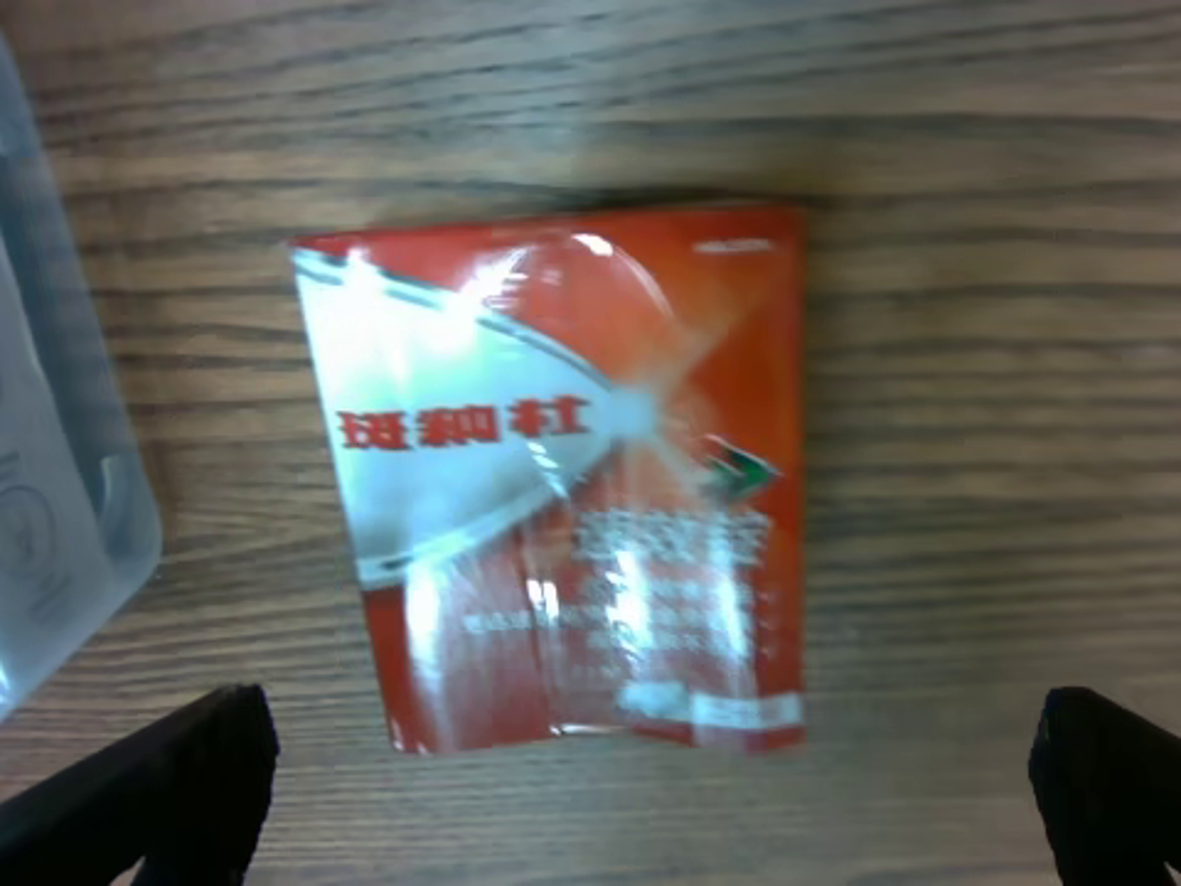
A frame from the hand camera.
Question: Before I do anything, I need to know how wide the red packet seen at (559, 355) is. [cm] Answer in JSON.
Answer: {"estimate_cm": 6.8}

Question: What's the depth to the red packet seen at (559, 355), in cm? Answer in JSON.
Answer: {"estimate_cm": 11.0}

